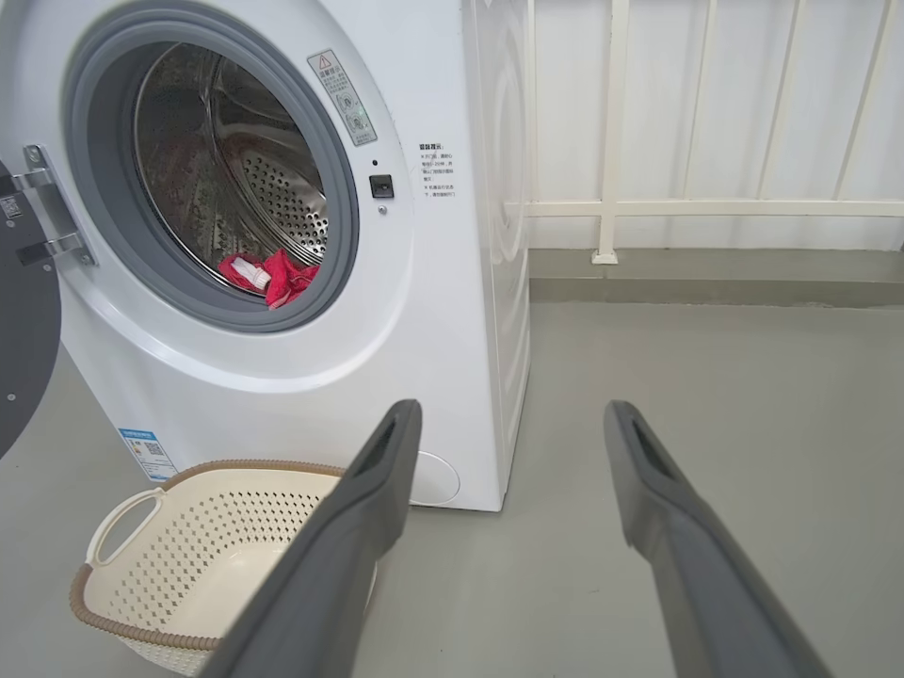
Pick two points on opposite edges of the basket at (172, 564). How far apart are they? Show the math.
Real span ~ 24.4 cm
Edge pixels: (119, 638), (249, 460)
Span in pixels = sqrt((249 - 119)**2 + (638 - 460)**2) = 220 px
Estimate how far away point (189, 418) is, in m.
0.674
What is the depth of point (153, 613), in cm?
57.1
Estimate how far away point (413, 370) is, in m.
0.561
